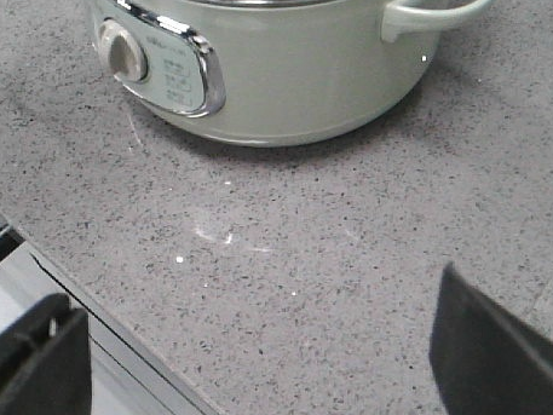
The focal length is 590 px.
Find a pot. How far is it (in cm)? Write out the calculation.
Position in the image: (240, 62)
Endpoints: (88, 19), (472, 19)
Apparent span = 472 - 88 = 384 px
Actual span ≈ 22.4 cm
Distance from the camera = focal length × actual span / apparent span = 590 × 22.4 / 384 = 34.4 cm
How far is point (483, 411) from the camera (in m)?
0.094
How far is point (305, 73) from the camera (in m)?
0.332
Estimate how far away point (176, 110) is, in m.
0.361
